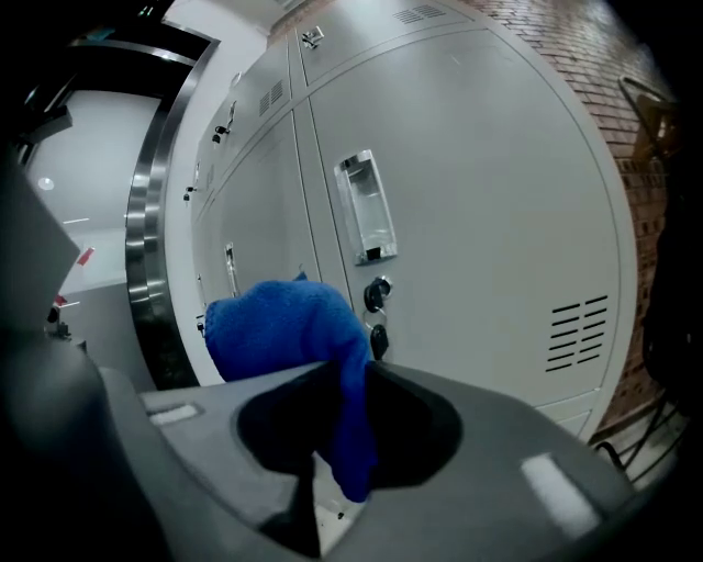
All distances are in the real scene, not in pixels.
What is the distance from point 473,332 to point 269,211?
276 millimetres

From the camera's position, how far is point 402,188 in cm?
12.8

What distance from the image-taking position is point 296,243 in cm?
19.3

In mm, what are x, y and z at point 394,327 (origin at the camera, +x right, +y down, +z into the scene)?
(40, 44, 148)

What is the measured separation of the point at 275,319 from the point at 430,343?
4.96 inches

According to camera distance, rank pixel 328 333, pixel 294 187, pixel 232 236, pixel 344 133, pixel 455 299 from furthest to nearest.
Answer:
pixel 232 236 > pixel 294 187 > pixel 344 133 > pixel 455 299 > pixel 328 333

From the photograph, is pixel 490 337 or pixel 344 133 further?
pixel 344 133

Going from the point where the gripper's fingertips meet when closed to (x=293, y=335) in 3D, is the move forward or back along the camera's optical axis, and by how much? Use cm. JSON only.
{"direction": "back", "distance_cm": 2.2}

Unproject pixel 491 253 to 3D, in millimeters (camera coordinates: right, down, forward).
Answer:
(105, -20, 103)

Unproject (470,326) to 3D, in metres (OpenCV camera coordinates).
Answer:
(0.097, 0.038, 0.116)

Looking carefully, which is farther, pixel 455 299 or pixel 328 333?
pixel 455 299

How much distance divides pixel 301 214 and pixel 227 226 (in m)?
0.22

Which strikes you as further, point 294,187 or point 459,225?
point 294,187

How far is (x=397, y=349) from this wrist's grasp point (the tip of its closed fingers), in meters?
0.07

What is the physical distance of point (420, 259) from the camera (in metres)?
0.13

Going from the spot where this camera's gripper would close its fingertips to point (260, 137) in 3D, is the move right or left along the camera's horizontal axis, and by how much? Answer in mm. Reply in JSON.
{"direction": "left", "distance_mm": 151}

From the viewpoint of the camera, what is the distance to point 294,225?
191 millimetres

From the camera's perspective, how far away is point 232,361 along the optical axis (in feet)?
0.25

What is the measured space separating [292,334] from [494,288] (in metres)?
0.14

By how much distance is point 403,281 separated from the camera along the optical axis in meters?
0.14

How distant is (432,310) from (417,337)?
0.094 feet

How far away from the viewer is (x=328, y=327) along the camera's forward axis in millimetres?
92

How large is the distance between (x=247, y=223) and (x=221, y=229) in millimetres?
133

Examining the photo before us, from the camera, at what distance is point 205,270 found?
397 millimetres

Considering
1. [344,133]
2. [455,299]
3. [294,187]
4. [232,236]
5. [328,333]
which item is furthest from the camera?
[232,236]

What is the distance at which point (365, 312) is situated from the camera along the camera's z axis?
0.16m

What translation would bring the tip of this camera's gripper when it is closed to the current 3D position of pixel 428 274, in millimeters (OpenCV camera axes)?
(70, -57, 22)
